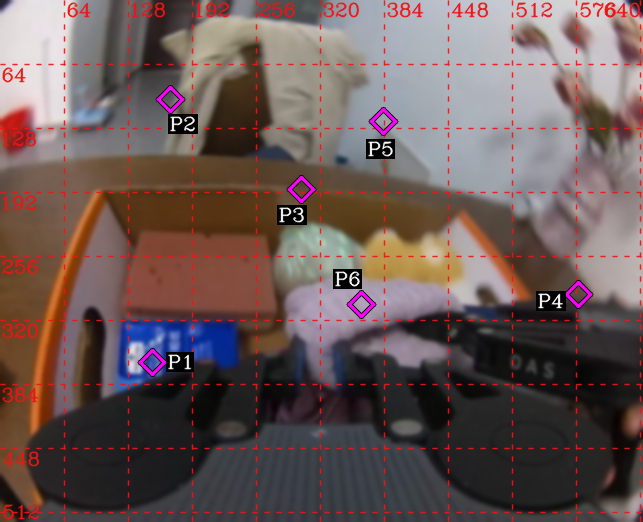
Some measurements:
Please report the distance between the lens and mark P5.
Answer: 126.2 centimeters
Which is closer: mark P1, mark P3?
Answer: mark P1
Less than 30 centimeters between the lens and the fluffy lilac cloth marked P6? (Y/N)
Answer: Y
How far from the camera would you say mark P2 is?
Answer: 234.8 centimeters
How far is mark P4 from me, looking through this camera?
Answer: 42.9 centimeters
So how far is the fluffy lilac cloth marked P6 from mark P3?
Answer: 11.5 centimeters
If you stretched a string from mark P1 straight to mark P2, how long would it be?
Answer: 311.9 centimeters
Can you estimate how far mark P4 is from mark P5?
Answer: 113.3 centimeters
